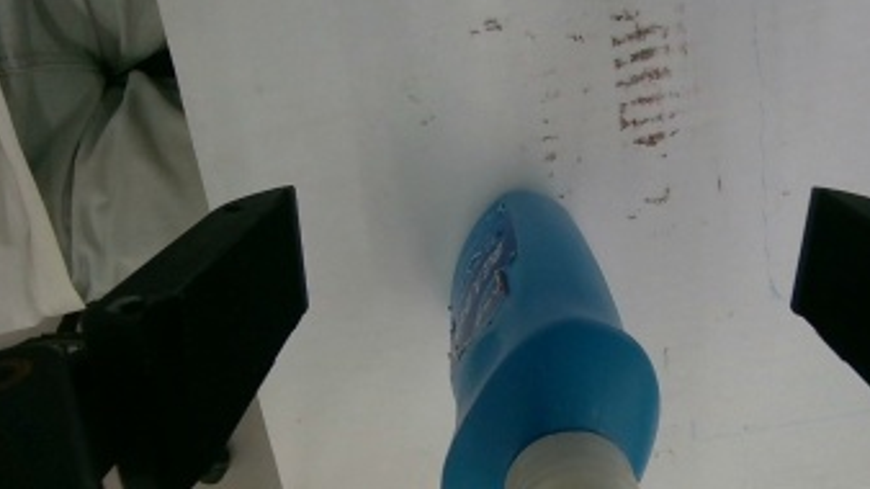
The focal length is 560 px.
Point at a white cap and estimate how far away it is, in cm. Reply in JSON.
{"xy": [570, 459], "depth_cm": 12.6}
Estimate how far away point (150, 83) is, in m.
0.44
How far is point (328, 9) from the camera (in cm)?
28.0
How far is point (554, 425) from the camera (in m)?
0.14
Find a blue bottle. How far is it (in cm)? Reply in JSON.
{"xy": [554, 389], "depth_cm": 14.0}
